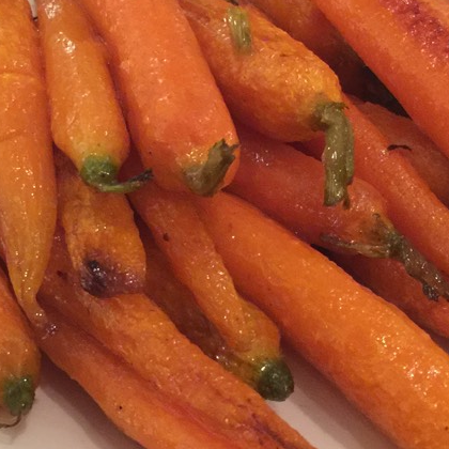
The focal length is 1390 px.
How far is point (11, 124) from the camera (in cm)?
33.1
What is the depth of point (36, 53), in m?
0.353
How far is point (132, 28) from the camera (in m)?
0.341
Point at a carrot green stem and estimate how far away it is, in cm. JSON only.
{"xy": [336, 151], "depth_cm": 31.2}
